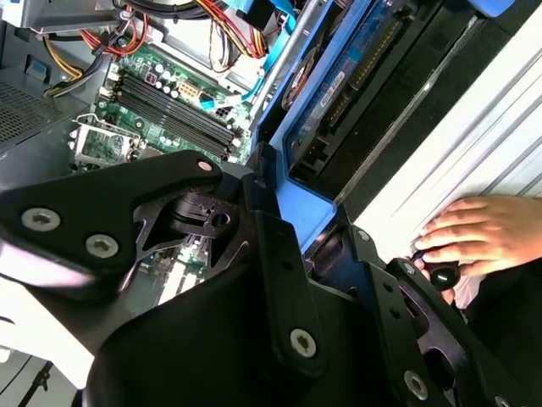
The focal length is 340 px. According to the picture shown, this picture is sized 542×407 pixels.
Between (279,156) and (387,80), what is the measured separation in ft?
0.18

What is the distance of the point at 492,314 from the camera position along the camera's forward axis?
652mm

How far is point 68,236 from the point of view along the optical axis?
6.5cm

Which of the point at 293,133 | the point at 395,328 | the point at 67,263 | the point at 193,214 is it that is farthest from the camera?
the point at 293,133

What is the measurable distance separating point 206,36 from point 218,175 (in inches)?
11.21

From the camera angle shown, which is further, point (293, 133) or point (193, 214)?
point (293, 133)

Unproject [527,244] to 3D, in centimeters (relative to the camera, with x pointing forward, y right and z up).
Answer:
(38.7, 30.1, -5.0)

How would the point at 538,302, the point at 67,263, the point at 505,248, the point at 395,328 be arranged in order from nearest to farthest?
1. the point at 67,263
2. the point at 395,328
3. the point at 505,248
4. the point at 538,302

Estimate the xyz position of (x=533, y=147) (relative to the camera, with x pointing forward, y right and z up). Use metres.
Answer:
(0.392, 0.313, 0.064)

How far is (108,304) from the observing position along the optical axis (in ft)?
0.23

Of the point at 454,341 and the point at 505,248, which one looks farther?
the point at 505,248

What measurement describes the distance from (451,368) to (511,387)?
0.044ft

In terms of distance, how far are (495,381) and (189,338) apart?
7.8 centimetres

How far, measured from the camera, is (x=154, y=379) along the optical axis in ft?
0.18

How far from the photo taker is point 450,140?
15.45 inches

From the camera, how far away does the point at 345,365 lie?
0.239 feet

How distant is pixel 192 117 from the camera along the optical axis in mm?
366

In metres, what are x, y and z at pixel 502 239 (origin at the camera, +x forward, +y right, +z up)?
(0.394, 0.276, -0.045)

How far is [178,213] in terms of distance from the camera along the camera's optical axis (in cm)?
10.5

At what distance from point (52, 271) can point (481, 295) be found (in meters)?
0.81

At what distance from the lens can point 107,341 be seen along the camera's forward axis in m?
0.06

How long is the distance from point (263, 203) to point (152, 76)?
29.3cm
